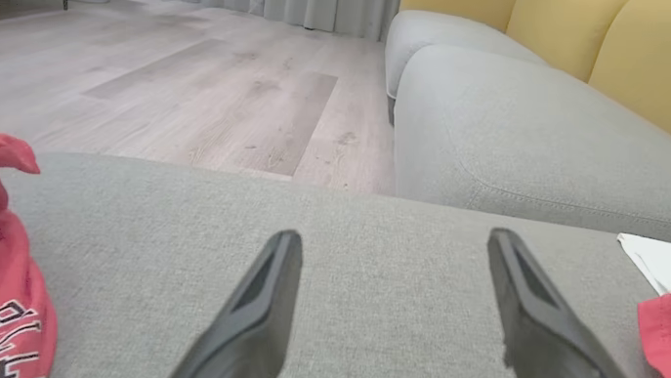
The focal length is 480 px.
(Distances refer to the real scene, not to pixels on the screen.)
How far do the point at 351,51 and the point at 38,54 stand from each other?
168.7cm

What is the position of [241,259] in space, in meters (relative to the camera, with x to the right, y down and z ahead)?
(-0.055, 0.042, 0.291)

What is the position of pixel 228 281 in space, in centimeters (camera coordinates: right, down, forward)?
(-5.8, 5.1, 27.0)

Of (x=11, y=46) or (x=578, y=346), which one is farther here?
(x=11, y=46)

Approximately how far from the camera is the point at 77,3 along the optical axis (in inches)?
113.06

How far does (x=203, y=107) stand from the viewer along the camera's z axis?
164.9 cm

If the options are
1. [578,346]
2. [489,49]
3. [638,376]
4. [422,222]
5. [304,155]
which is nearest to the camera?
[578,346]

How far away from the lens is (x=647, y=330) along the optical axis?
0.240 meters

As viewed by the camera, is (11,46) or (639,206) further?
(11,46)

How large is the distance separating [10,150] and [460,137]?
1.939 ft

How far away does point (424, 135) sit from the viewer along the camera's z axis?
33.94 inches

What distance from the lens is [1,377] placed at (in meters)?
0.182

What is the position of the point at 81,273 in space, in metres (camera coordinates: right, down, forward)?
(-0.134, 0.045, 0.267)

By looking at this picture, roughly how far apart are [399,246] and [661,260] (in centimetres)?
22.1

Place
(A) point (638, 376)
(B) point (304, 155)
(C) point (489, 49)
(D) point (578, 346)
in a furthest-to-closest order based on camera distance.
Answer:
1. (C) point (489, 49)
2. (B) point (304, 155)
3. (A) point (638, 376)
4. (D) point (578, 346)

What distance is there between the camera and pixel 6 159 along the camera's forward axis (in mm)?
234

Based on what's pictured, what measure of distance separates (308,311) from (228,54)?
2.288m

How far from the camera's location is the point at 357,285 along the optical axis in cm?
27.9

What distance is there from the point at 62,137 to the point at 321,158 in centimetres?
66.1

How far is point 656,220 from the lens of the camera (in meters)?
0.562

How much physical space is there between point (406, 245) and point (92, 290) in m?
0.190

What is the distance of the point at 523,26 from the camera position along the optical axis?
2329mm

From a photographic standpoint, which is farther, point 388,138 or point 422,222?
point 388,138
